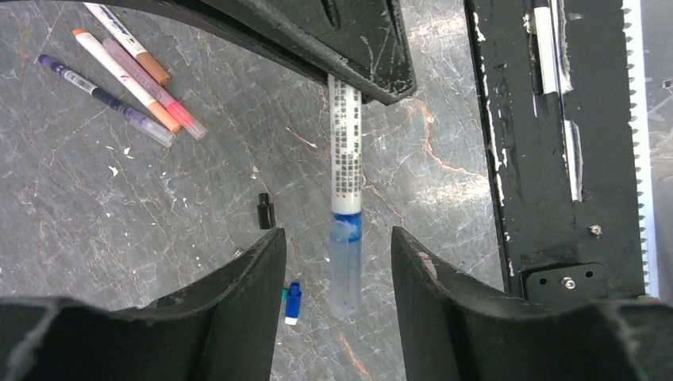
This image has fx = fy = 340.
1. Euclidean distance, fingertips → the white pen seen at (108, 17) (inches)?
~12.4 in.
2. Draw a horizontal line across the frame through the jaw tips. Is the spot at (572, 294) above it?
No.
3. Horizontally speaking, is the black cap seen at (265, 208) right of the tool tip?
No.
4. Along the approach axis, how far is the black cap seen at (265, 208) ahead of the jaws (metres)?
~0.111 m.
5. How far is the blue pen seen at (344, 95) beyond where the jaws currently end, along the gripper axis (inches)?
~0.7 in.
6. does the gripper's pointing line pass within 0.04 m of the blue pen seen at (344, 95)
No.
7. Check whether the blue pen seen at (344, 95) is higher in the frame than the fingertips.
Yes.
